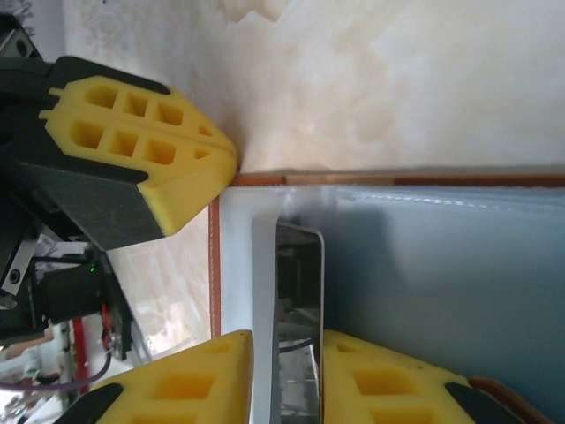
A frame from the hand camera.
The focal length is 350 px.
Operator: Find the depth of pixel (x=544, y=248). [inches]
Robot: 2.4
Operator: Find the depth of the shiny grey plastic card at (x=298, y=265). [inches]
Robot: 3.7
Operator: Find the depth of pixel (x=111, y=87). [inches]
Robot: 5.0
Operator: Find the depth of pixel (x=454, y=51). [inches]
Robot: 2.7
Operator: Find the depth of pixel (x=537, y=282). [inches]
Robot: 2.5
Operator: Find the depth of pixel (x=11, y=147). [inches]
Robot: 4.1
